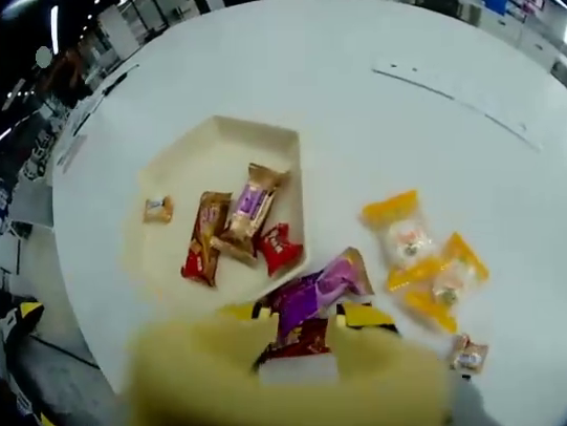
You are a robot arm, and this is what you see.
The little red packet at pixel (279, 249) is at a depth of 151 millimeters.
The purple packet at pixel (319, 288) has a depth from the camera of 138 millimeters.
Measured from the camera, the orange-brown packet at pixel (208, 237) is 177 millimeters away.
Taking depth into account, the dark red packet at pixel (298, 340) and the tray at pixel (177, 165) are 221 millimeters apart.
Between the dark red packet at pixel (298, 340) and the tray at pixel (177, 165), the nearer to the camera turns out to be the dark red packet.
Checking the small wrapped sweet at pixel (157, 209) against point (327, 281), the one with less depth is point (327, 281).
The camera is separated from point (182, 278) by 183 millimeters.
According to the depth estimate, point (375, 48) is 277 millimeters from the camera.
